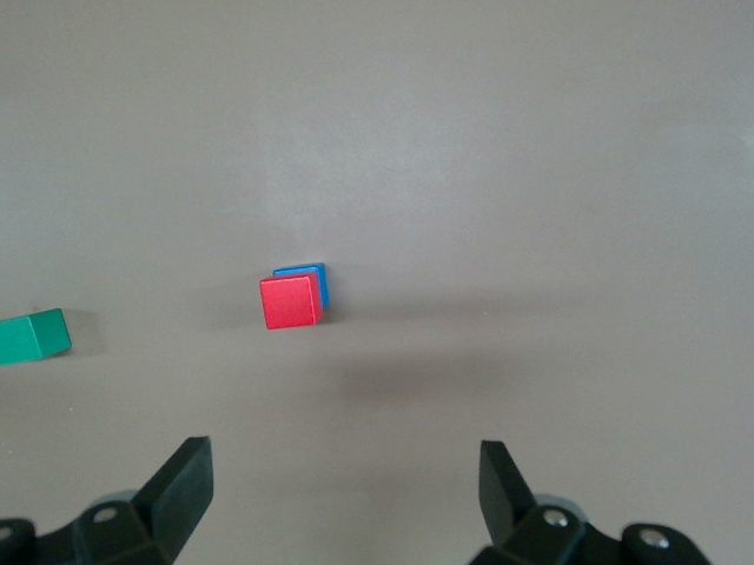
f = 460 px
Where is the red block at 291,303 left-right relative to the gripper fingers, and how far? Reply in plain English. 7.2cm to the left, approximately.
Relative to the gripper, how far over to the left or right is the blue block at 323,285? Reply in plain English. Roughly 4.8cm to the left for the blue block at 323,285.
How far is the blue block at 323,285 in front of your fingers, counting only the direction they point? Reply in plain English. Approx. 34.5cm.
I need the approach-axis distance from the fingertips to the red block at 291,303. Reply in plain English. About 27.8cm.
